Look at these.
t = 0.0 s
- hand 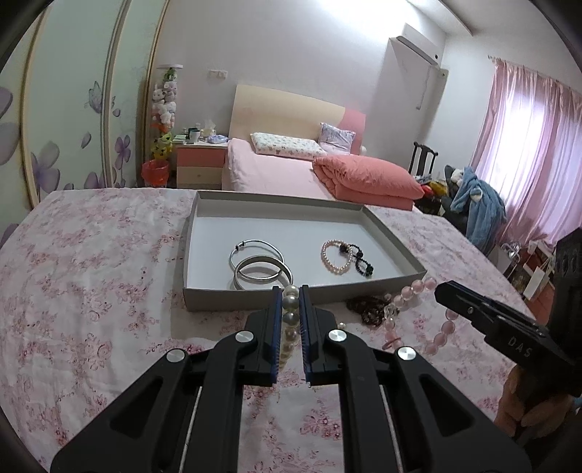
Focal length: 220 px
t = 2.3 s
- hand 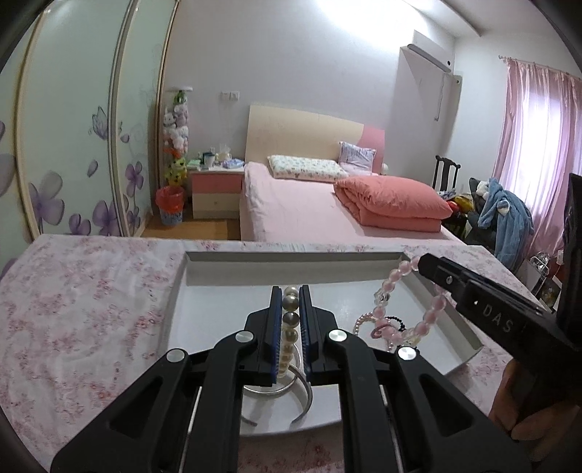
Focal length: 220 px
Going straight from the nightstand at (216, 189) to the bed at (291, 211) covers 88.4 cm.
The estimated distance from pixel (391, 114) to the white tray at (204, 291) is 270.2 cm.
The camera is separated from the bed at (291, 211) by 125.2 cm.
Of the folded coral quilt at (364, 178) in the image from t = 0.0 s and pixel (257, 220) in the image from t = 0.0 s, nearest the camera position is pixel (257, 220) in the image from t = 0.0 s.
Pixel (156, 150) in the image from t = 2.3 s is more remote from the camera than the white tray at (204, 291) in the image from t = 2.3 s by 147.6 cm.
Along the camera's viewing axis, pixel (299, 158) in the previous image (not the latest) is 188.6 cm out.
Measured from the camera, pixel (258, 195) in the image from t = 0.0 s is 37.3 cm away.
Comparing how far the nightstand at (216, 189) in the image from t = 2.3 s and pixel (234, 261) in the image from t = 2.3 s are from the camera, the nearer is pixel (234, 261) in the image from t = 2.3 s.
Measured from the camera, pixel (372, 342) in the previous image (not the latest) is 21.4 cm away.
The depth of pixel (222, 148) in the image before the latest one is 176.7 cm.
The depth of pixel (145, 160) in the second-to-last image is 179.8 cm.
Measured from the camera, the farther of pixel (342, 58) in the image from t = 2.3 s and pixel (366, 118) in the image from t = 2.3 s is pixel (366, 118) in the image from t = 2.3 s.
